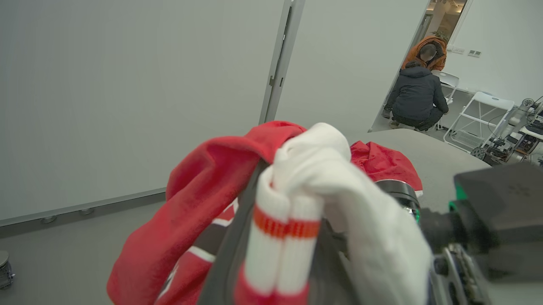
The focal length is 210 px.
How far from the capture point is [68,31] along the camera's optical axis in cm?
39.3

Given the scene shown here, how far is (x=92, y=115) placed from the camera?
0.490m

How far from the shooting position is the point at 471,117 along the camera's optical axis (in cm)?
298.2

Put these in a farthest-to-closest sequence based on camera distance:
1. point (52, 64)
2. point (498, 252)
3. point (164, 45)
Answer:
point (164, 45), point (52, 64), point (498, 252)

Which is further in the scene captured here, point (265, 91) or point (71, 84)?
point (265, 91)

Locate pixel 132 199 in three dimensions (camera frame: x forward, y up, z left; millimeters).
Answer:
(709, -194, 487)

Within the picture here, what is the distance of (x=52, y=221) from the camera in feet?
1.852

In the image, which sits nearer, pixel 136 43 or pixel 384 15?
pixel 136 43

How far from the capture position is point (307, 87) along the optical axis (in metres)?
0.912

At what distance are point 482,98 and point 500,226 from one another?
4199 millimetres

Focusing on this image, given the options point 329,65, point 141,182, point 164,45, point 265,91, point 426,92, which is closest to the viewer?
point 164,45

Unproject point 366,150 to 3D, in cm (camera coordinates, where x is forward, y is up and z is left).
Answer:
(51.0, -1.4, -23.2)

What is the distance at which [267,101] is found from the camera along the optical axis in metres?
0.814

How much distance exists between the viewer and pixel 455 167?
0.717 m

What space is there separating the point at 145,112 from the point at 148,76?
10.0cm

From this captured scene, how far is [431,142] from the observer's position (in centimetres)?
93.1

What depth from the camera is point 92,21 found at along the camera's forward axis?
40.8 cm

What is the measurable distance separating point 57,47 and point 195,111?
0.335 meters

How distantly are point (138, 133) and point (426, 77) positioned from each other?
2.744m

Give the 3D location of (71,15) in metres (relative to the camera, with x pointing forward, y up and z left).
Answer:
(0.384, 0.257, 0.400)

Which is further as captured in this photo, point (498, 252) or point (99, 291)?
point (99, 291)

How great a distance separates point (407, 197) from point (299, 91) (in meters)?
0.779

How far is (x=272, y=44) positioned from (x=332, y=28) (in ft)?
1.021
